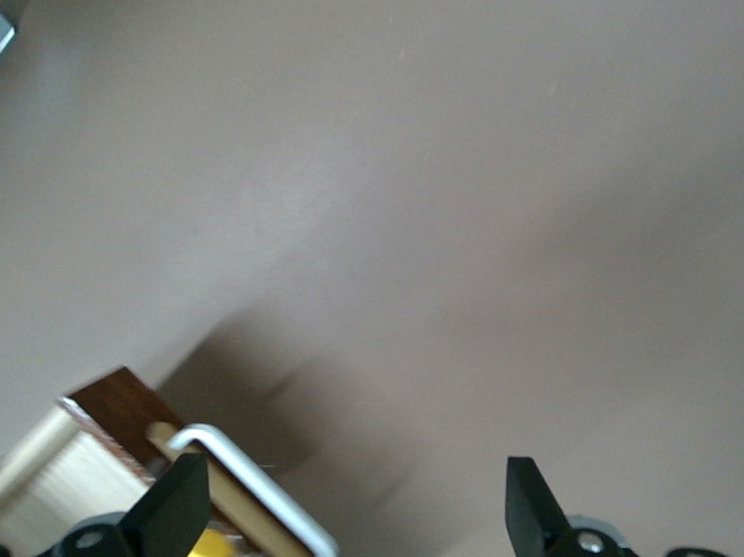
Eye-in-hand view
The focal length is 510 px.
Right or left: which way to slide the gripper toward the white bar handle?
left

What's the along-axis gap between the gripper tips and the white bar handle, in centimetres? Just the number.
23.9

